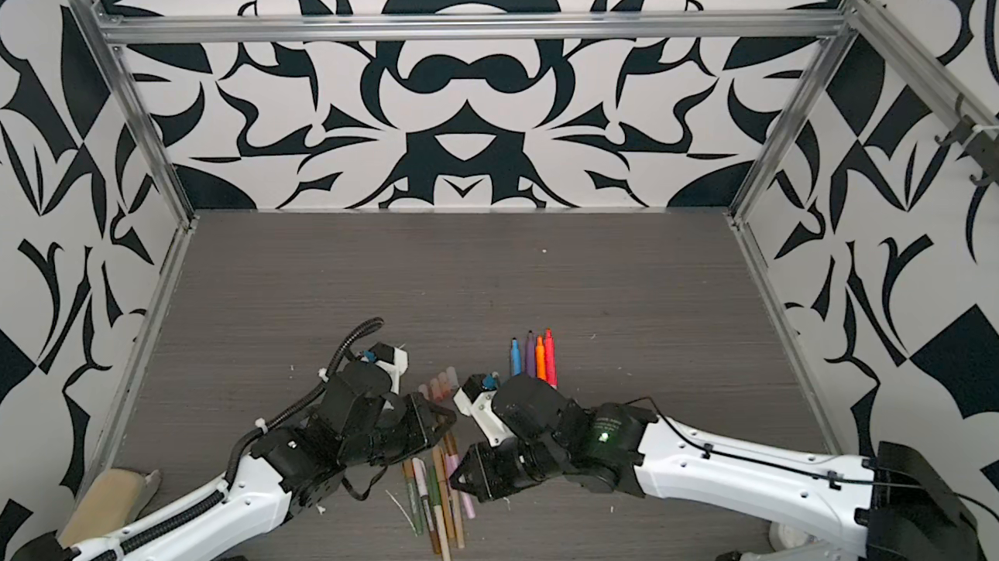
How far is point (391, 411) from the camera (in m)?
0.714
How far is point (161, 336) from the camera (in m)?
1.091
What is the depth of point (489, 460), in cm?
68.2
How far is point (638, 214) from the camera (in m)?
1.254
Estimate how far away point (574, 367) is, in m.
1.003
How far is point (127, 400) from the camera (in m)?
1.023
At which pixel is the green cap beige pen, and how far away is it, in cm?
(431, 480), 86.4 cm
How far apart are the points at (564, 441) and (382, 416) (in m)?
0.219
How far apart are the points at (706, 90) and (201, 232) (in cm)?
102.3
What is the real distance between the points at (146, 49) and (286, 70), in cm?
23.4
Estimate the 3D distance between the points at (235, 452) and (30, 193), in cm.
53.2
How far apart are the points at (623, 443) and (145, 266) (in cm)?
97.0
